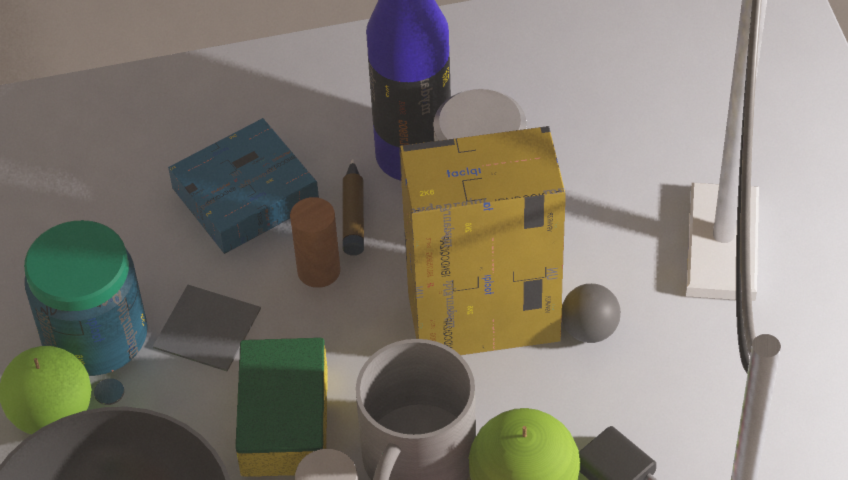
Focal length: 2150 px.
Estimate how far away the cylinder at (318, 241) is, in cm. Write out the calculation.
True size: about 3.1 cm
Endpoints: (294, 244), (337, 240)
Size in pixels = sqrt((337 - 294)^2 + (244 - 240)^2) = 43 px
Distance = focal length * true size / size in pixels = 2150 * 3.1 / 43 = 155.0 cm
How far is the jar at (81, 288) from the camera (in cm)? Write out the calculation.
True size: about 11.3 cm
Endpoints: (67, 222), (101, 374)
Size in pixels = sqrt((101 - 67)^2 + (374 - 222)^2) = 156 px
Distance = focal length * true size / size in pixels = 2150 * 11.3 / 156 = 155.7 cm
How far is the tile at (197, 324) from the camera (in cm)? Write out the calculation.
True size: about 5.9 cm
Endpoints: (170, 315), (244, 339)
Size in pixels = sqrt((244 - 170)^2 + (339 - 315)^2) = 78 px
Distance = focal length * true size / size in pixels = 2150 * 5.9 / 78 = 162.6 cm
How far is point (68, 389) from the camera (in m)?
1.482
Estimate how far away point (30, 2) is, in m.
3.050
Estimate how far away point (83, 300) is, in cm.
147.5
